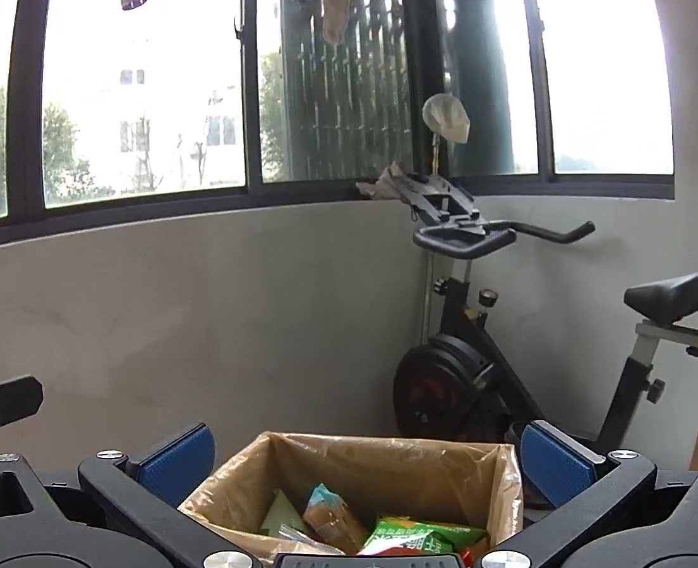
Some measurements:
[request] Tell me how much more distant the exercise bike seen at 479,372 is than the snacks seen at 390,534. Tell me briefly.
[reply] 0.84 m farther.
